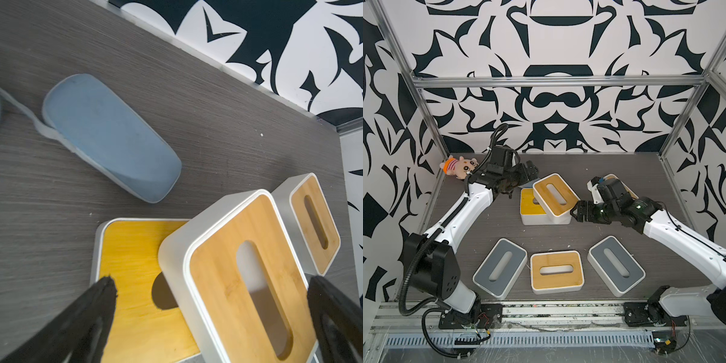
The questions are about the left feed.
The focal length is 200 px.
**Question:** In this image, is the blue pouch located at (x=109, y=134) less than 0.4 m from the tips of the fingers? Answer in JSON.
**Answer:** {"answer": true}

